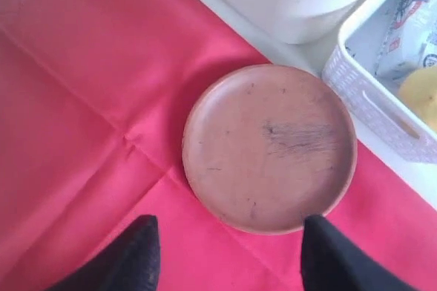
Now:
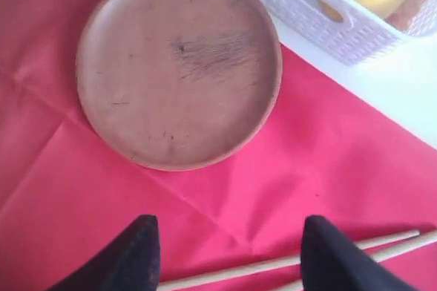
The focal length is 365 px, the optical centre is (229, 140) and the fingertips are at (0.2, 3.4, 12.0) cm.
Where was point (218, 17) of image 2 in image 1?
[305, 109]
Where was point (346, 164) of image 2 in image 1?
[400, 247]
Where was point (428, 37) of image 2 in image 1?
out of view
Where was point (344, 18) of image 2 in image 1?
[421, 137]
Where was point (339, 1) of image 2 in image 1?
[420, 128]
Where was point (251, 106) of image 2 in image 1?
[326, 188]
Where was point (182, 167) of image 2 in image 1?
[261, 231]
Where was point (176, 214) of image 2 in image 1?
[249, 268]
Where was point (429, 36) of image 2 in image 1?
out of view
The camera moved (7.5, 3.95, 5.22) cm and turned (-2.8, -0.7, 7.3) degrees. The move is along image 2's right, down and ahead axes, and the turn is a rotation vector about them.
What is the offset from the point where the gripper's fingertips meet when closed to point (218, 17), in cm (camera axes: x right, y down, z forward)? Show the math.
In image 1: (305, 109)
Lens distortion: small
Without the rotation = (305, 109) rotated by (2.8, 0.7, -7.3) degrees = (304, 81)
Shift in x = 304 - 218 = 86 px
Pixels from centre = 304 - 229 = 75 px
Depth = (focal length * move right - pixels from centre * move ahead) / shift = (365 * 7.5 - 75 * 5.22) / 86 = (2737.5 - 391.5) / 86 = 2346 / 86 = 27.3 cm
Right of the camera = (x - centre x) * depth / focal length = (218 - 229) * 27.3 / 365 = -0.8 cm
Down from the camera = (y - centre y) * depth / focal length = (17 - 140) * 27.3 / 365 = -9.2 cm
Offset = (right, down, depth) - fingertips = (-0.8, -9.2, 27.3) - (0.2, 3.4, 12.0) = (-1.0, -12.6, 15.3) cm
Between the fingers? no
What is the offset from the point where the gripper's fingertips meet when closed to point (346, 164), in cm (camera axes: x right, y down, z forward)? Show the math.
In image 1: (400, 247)
Lens distortion: small
Without the rotation = (400, 247) rotated by (2.8, 0.7, -7.3) degrees = (414, 206)
Shift in x = 414 - 346 = 68 px
Pixels from centre = 414 - 229 = 185 px
Depth = (focal length * move right - pixels from centre * move ahead) / shift = (365 * 7.5 - 185 * 5.22) / 68 = (2737.5 - 965.7) / 68 = 1771.8 / 68 = 26.1 cm
Right of the camera = (x - centre x) * depth / focal length = (346 - 229) * 26.1 / 365 = 8.4 cm
Down from the camera = (y - centre y) * depth / focal length = (164 - 140) * 26.1 / 365 = 1.7 cm
Offset = (right, down, depth) - fingertips = (8.4, 1.7, 26.1) - (0.2, 3.4, 12.0) = (8.2, -1.7, 14.1) cm
Between the fingers? no
